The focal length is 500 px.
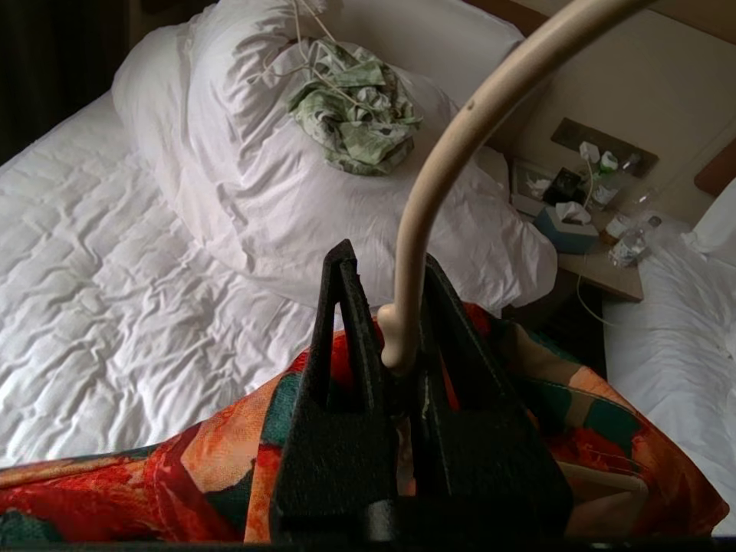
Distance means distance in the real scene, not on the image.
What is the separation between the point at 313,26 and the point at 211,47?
8.40 inches

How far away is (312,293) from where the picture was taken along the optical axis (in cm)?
101.7

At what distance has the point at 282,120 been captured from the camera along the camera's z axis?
956 mm

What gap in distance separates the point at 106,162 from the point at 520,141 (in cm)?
133.2

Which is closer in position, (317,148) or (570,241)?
(317,148)

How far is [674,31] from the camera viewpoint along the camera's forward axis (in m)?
1.435

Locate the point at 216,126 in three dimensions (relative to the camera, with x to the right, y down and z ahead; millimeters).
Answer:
(-306, -300, 981)

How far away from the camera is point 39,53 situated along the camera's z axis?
66.19 inches

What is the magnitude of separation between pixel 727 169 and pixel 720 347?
0.657 meters

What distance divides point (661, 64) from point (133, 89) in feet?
4.890

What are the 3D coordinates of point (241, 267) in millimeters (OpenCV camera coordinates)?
(-259, -18, 999)

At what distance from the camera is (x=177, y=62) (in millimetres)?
1120

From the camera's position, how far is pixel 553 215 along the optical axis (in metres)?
1.563

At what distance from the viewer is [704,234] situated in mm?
1683

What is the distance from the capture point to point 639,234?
163.4 centimetres

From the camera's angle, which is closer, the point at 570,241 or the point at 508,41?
the point at 508,41

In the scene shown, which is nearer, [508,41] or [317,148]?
[317,148]
